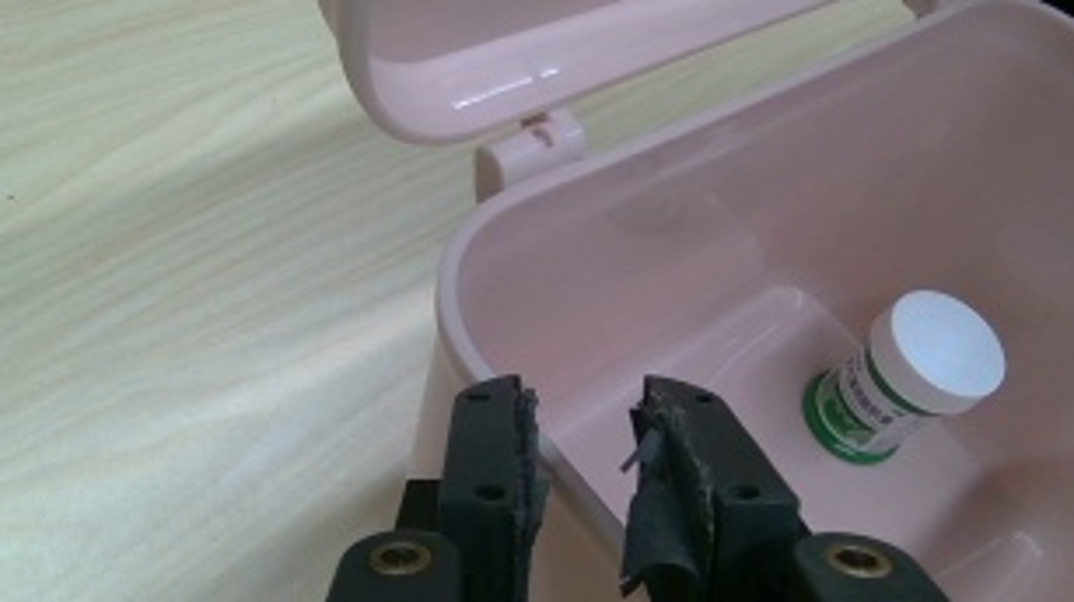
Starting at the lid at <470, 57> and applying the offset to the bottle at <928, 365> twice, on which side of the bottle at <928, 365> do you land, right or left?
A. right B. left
A
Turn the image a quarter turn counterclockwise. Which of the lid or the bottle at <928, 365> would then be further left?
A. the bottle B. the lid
B
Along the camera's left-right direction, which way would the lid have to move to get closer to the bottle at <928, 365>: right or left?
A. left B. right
B
